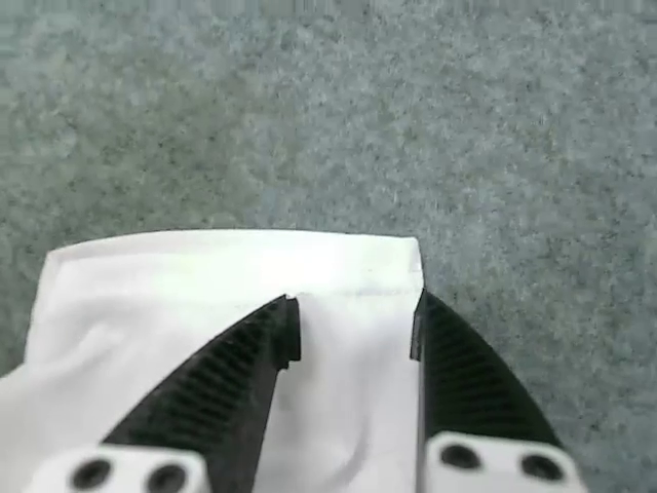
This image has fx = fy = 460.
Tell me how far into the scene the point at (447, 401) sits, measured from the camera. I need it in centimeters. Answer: 8.9 cm
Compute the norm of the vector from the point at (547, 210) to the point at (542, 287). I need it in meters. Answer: 0.025 m
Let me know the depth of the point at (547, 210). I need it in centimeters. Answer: 14.9 cm
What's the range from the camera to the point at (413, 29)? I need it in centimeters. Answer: 15.8 cm
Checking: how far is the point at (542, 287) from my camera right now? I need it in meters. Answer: 0.145 m
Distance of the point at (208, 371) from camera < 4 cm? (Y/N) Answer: N
